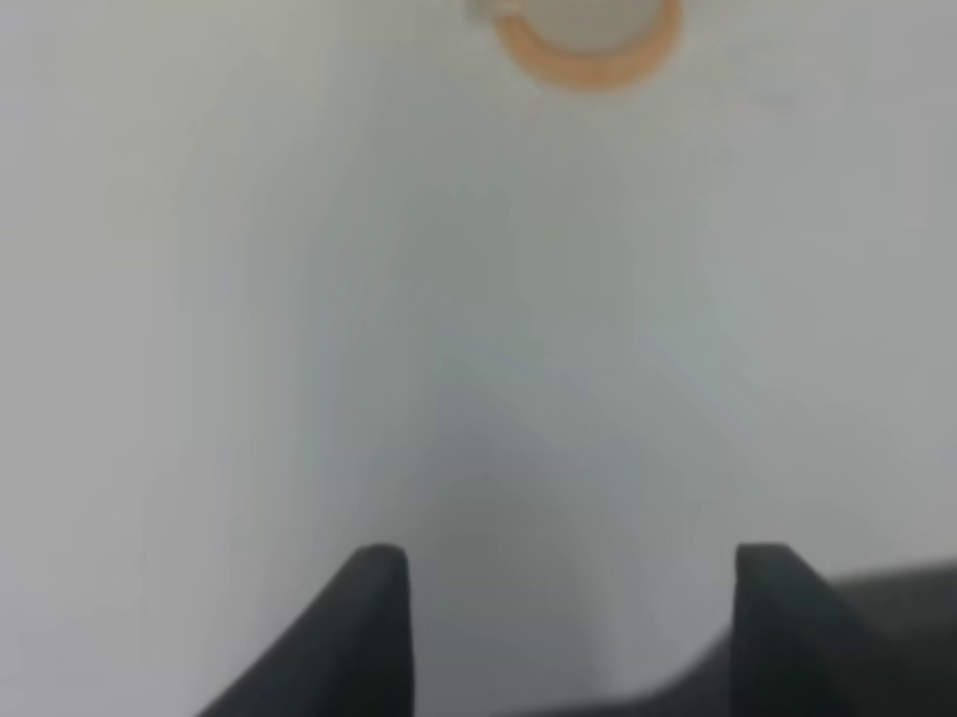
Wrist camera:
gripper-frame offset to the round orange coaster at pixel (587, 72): Right by 0.3in; up by 0.8in; forward by 8.9in
